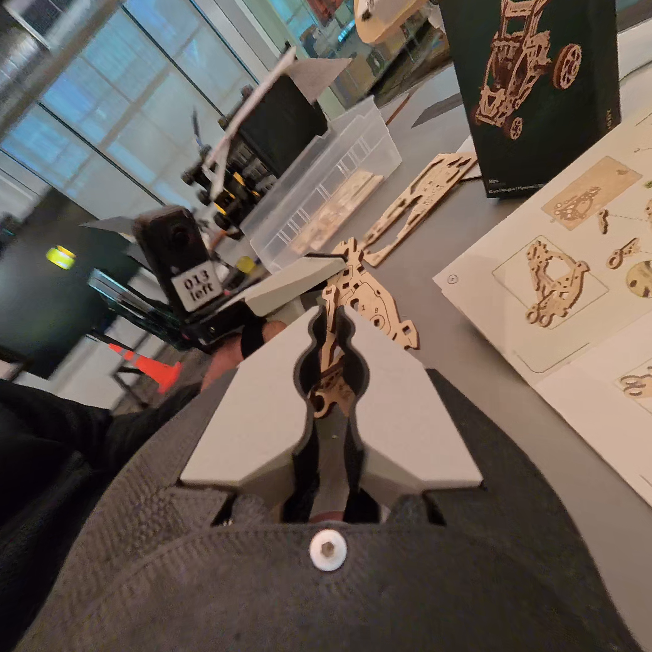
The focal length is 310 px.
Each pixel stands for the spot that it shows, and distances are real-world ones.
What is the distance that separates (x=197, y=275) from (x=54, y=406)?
0.218 m

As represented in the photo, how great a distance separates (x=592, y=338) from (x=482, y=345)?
5.9 cm

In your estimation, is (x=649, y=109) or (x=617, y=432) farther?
(x=649, y=109)

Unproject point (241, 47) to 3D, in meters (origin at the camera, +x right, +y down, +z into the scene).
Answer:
(-1.158, -3.817, 4.432)

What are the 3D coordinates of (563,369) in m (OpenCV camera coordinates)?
(0.126, 0.024, 0.162)

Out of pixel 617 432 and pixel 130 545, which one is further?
pixel 617 432

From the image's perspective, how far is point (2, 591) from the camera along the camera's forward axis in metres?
0.173

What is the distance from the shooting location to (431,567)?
4.6 centimetres

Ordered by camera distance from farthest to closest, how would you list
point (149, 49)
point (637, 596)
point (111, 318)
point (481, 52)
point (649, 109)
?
point (149, 49)
point (111, 318)
point (481, 52)
point (649, 109)
point (637, 596)

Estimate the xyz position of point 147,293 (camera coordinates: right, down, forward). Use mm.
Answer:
(-2345, -421, 4150)

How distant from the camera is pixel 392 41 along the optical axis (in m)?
4.494

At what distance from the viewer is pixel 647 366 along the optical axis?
13.8 centimetres

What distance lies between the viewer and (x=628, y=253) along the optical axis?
0.518ft

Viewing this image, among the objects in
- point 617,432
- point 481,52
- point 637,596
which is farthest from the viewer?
point 481,52

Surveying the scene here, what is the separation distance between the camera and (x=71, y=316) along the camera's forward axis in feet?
10.459

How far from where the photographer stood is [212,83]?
446.9 centimetres

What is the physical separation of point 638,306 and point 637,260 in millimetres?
24

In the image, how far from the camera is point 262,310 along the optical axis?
0.186 m

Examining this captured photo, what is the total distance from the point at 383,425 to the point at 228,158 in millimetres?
972

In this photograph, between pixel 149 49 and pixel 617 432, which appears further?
pixel 149 49

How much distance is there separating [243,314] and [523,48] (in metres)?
0.240

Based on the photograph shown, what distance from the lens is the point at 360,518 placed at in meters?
0.192

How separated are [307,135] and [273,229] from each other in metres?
0.348
